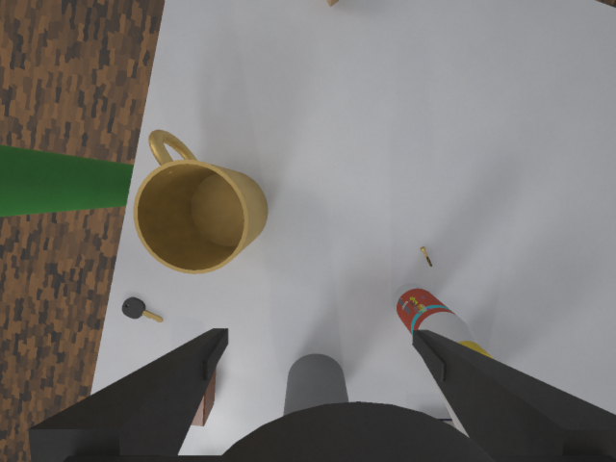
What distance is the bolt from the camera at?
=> Approx. 26.4 cm.
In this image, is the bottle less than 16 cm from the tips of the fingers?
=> Yes.
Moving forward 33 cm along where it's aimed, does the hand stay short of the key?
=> No.
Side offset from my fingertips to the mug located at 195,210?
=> 12.3 cm left.
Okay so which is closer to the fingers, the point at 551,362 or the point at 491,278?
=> The point at 491,278.
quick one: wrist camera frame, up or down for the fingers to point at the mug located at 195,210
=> Up.
